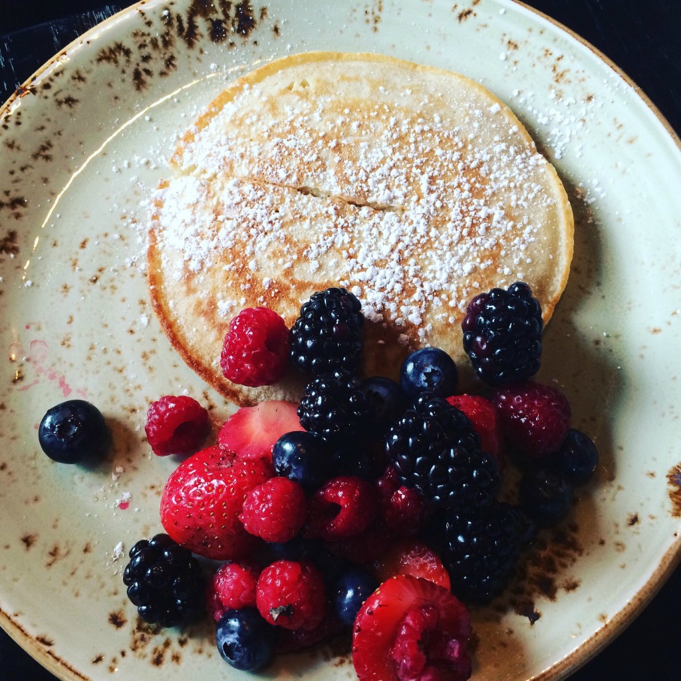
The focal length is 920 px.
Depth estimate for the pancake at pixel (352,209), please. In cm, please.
25.4 cm.
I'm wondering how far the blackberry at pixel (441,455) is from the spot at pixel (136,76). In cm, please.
15.6 cm.
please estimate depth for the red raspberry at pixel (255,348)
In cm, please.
23.1 cm.
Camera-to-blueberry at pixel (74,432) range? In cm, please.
24.0 cm.
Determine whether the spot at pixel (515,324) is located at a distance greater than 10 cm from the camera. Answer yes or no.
Yes.
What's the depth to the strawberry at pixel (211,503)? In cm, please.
22.1 cm.
